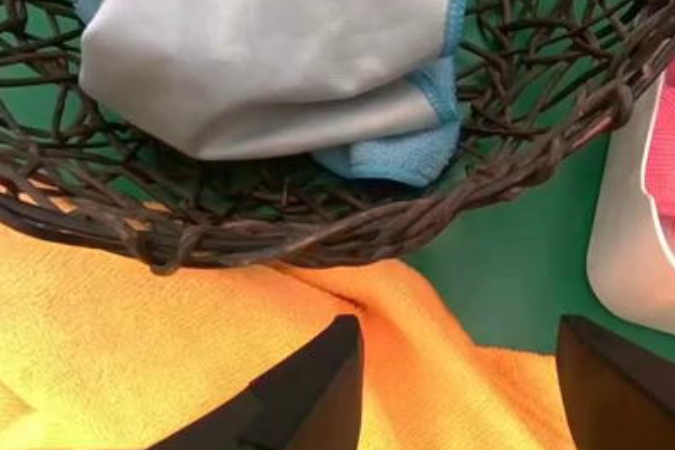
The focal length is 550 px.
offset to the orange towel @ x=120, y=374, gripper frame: 4 inches to the left, 2 inches down and 3 inches forward
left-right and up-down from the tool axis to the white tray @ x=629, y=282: 3 inches to the right and 1 inch down
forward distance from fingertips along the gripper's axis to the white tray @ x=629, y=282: 4 inches
